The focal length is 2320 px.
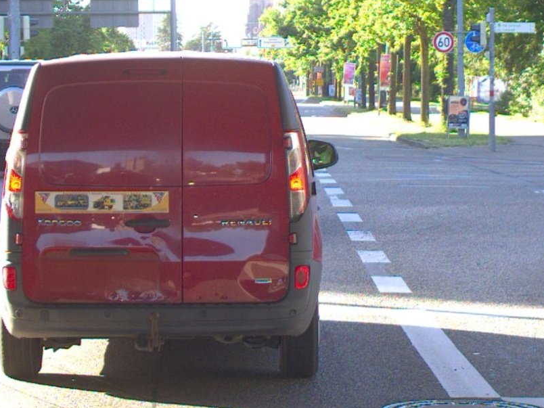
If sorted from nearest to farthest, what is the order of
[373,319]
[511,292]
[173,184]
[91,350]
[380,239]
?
[173,184], [91,350], [373,319], [511,292], [380,239]

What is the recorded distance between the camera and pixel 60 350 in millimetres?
12406

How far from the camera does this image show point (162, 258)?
11867 mm

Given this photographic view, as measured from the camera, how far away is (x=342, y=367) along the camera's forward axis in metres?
13.4

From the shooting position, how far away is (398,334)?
599 inches

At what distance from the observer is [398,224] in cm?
2645

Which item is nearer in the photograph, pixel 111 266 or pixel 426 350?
pixel 111 266

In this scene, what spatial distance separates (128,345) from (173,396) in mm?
352

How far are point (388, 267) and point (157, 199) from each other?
8885 millimetres

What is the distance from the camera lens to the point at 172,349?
11.8 m

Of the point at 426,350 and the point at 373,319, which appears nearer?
the point at 426,350

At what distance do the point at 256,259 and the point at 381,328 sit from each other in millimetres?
3772

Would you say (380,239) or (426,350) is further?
(380,239)

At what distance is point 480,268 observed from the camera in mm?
20614

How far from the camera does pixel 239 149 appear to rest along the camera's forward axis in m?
11.9

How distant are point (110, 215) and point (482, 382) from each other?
90.2 inches

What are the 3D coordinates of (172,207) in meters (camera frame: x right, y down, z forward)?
(-0.51, 0.02, 11.88)

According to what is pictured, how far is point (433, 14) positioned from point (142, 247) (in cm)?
6748

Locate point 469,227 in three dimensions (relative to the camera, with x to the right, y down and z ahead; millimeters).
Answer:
(2219, 253, 26142)

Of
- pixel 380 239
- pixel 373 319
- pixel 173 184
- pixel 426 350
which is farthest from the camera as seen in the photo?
pixel 380 239

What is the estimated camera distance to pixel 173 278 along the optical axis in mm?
11869

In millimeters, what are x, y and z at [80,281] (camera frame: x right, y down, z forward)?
(-979, 397, 11894)

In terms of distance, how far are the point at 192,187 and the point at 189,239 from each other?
26 cm
